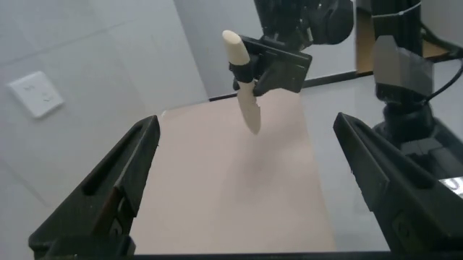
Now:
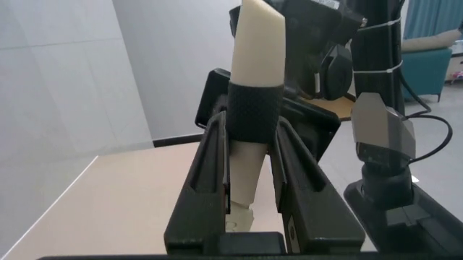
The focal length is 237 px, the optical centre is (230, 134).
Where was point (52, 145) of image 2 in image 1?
[134, 103]
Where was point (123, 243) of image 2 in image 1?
[191, 169]
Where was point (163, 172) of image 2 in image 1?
[217, 121]
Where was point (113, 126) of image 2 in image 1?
[175, 86]
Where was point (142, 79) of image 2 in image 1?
[195, 41]
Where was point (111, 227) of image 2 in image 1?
[181, 160]
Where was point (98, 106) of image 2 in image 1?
[162, 70]
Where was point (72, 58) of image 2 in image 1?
[138, 31]
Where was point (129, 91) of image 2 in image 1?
[184, 54]
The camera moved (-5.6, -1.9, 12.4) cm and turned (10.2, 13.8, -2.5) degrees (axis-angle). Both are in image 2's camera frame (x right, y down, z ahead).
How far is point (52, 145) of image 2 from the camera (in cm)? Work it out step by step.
In image 1: (134, 103)
Lens distortion: small
With the camera's turn undone = (134, 103) rotated by (-10.2, -13.8, 2.5) degrees = (61, 138)
Disparity in x = 61 − 52 = 9 px, too small to triangulate
Depth by eye ≈ 69.8 cm
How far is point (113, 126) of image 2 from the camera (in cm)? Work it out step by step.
In image 1: (175, 86)
Lens distortion: small
With the camera's turn undone = (175, 86) rotated by (-10.2, -13.8, 2.5) degrees = (113, 123)
Disparity in y = 123 − 126 = -3 px, too small to triangulate
Depth by eye ≈ 110.5 cm
